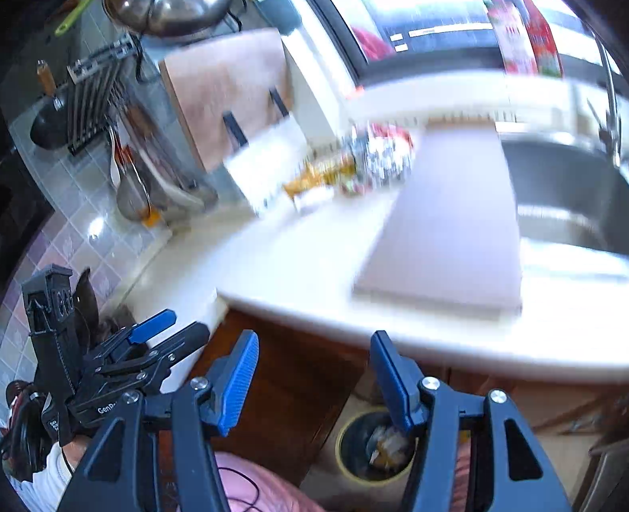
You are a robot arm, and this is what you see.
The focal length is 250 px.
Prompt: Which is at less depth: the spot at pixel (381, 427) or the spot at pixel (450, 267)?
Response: The spot at pixel (450, 267).

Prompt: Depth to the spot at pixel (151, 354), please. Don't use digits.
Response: One hundred twenty-five millimetres.

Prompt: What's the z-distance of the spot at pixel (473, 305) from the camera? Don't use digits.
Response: One hundred sixty-six millimetres.

